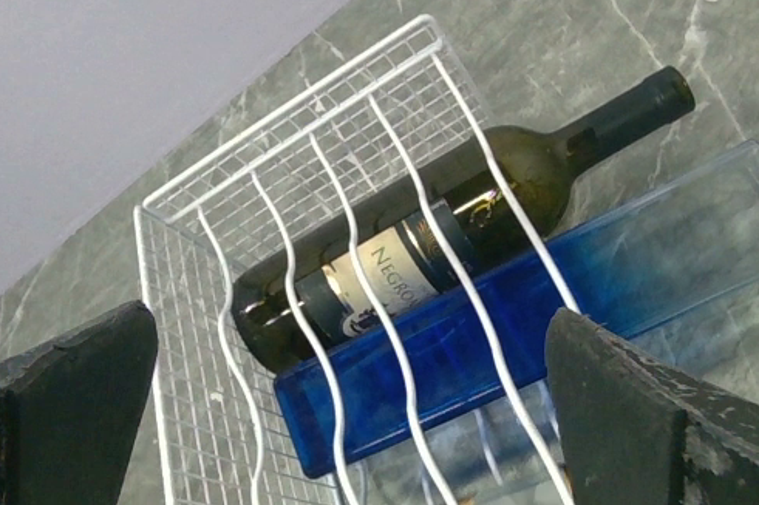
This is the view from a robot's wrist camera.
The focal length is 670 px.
Input: Calling sorted(objects, key=lambda o: o.y) on pixel coordinates with y pointing down, which is last, the blue bottle near (694,240) or the dark wine bottle near (544,159)?
Output: the blue bottle
Input: If this photo were flipped top-to-bottom, on which side would the blue bottle near (694,240) appear, right or left?
Output: right
Input: To drag a cursor across this photo from the blue bottle near (694,240) to the dark wine bottle near (544,159), which way would you move the mouse, right or left?
Output: left
Input: From the camera's view, to which side is the dark wine bottle near (544,159) displaced from the gripper, left or right?
Output: right
